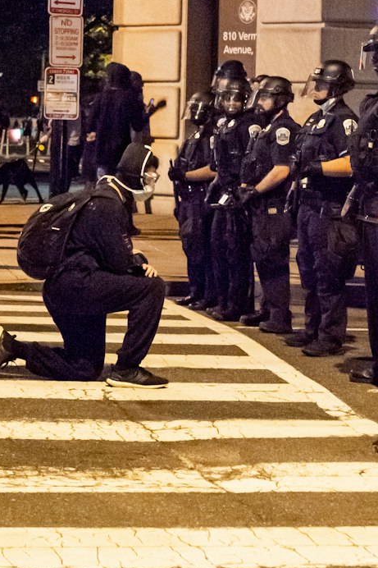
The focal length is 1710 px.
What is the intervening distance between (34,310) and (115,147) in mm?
4565

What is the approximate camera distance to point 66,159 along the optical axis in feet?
50.2

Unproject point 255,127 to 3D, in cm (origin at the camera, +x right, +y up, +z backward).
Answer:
(51, 120, -1310)

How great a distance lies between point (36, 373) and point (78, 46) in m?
6.77

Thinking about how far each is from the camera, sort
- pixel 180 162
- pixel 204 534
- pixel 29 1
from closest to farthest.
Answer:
1. pixel 204 534
2. pixel 180 162
3. pixel 29 1

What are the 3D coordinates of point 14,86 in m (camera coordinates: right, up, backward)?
(-4.92, 5.54, -48.05)

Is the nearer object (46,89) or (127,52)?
(46,89)

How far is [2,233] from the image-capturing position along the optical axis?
20387 mm

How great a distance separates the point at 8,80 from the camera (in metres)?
47.8

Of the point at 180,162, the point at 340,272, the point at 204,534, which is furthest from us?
the point at 180,162

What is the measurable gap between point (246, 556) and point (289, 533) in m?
0.39

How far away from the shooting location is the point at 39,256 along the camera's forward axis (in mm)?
9830

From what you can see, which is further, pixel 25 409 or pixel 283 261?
pixel 283 261

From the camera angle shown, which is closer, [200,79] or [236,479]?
[236,479]

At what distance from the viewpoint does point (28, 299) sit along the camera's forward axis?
1461cm

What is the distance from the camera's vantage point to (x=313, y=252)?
11.9 metres

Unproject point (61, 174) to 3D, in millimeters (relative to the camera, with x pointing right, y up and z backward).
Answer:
(-1122, 966, -15118)

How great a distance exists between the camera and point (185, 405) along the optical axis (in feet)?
31.1

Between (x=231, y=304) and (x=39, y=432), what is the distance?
5088 mm

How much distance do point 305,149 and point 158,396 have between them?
2.95m

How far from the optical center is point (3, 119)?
2804cm

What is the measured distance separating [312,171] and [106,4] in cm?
2766

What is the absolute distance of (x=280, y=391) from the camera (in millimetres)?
10059
